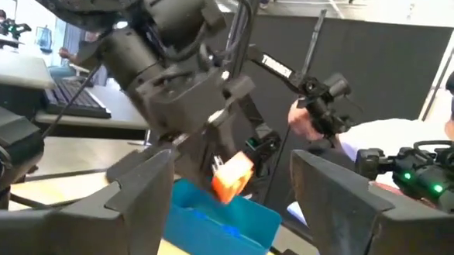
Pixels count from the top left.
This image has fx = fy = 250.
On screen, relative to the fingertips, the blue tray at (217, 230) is lower.
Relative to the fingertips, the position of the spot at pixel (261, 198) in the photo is lower.
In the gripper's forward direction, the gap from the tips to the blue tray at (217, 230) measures 18.2 centimeters.
